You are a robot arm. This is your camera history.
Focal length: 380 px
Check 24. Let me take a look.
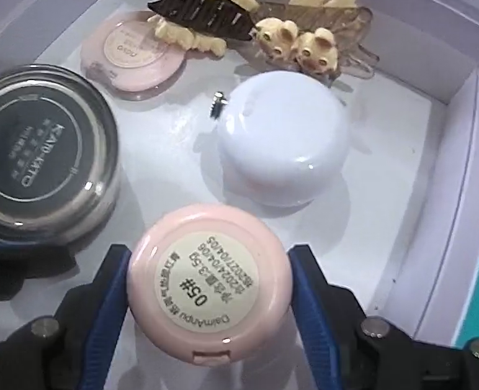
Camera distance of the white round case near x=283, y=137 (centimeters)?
12.6 cm.
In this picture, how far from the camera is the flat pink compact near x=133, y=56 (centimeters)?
16.5 cm.
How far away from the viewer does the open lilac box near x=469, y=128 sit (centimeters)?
13.2 cm.
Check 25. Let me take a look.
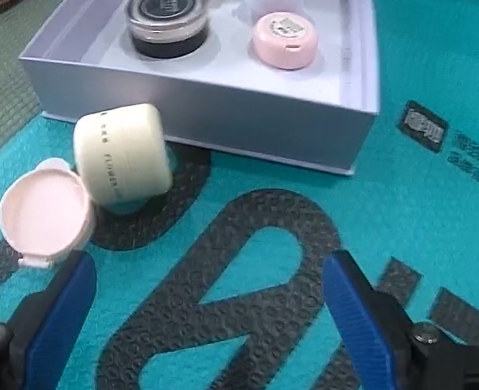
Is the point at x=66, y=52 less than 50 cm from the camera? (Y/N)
Y.
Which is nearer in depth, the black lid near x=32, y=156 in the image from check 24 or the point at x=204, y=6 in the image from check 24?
The black lid near x=32, y=156 in the image from check 24.
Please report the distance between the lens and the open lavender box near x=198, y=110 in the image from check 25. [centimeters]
20.9 cm.
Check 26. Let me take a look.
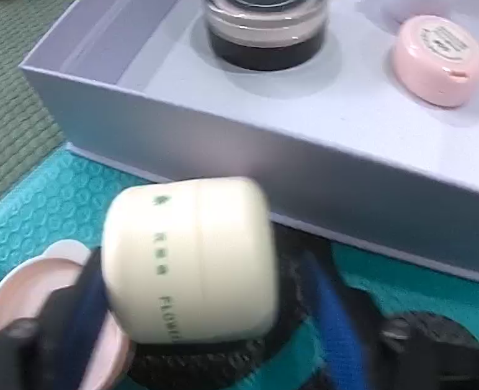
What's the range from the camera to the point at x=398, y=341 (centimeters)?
7.7 cm.
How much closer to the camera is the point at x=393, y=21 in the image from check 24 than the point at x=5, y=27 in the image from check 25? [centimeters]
15.9 cm.
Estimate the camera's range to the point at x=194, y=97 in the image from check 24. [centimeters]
17.0 cm.
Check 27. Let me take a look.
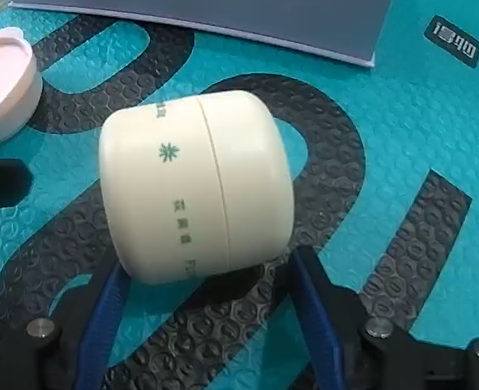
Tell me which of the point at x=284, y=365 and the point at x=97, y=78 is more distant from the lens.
The point at x=97, y=78.
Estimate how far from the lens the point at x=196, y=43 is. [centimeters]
17.5 cm.
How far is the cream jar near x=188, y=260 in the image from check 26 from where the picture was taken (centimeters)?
9.5 cm.
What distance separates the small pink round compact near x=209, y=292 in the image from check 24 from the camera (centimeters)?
9.9 cm.
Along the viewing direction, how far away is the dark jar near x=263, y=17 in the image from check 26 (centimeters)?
15.7 cm.
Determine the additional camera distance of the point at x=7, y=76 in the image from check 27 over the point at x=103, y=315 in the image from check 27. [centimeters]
5.1 cm.
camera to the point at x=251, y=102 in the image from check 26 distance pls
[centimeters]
17.3 cm.
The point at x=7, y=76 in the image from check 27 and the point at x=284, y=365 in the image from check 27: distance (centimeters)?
15.6 cm.
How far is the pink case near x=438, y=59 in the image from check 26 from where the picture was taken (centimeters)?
15.0 cm.
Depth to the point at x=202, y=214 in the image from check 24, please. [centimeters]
10.8 cm.
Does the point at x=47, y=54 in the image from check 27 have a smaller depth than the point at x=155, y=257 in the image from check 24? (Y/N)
N.
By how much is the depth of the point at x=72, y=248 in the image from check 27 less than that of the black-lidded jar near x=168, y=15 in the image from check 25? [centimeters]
13.0 cm.
